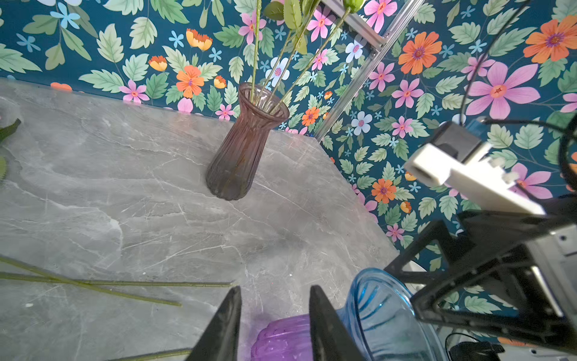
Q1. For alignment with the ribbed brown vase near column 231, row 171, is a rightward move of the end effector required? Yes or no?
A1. no

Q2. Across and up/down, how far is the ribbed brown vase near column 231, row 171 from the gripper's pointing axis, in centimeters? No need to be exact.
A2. left: 10 centimeters; down: 8 centimeters

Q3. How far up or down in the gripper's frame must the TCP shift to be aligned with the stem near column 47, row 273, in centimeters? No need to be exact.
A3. down: 11 centimeters

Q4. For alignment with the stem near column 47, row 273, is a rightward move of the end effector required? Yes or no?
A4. no

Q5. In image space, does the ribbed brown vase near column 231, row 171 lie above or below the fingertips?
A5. above

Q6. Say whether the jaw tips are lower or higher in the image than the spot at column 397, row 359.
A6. higher

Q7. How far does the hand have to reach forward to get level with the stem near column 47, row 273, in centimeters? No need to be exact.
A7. 11 centimeters

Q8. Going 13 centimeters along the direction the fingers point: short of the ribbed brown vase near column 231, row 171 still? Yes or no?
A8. yes

